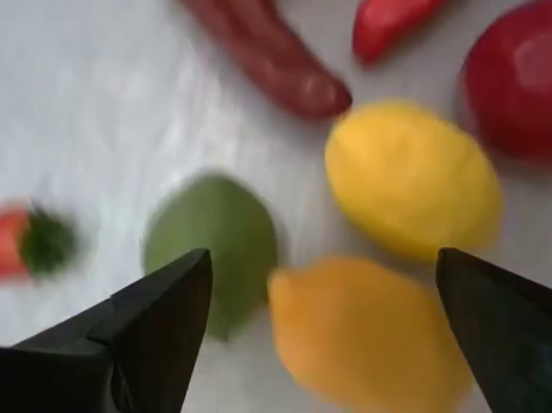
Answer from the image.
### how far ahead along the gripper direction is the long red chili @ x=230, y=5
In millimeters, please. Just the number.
78

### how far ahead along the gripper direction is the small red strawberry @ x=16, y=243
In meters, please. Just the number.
0.031

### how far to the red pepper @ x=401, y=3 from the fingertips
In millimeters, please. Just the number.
122

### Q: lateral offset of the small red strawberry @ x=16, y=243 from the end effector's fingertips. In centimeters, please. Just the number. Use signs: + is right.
-11.0

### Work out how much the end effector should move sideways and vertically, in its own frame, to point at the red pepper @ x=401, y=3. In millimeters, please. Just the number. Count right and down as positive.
[37, -78]

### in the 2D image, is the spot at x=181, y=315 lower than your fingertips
yes

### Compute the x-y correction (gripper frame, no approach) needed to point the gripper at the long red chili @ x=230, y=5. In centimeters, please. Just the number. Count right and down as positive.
[-3.4, -7.6]

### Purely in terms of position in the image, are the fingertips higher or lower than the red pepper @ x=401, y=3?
lower

